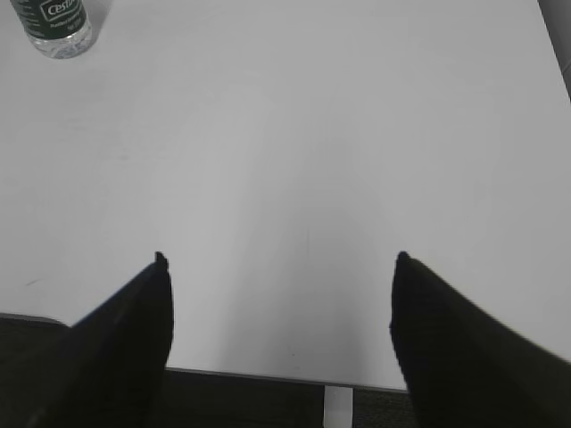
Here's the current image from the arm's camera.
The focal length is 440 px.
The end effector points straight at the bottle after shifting 7.5 in left and 2.0 in up.
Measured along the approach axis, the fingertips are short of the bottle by 12.4 in.
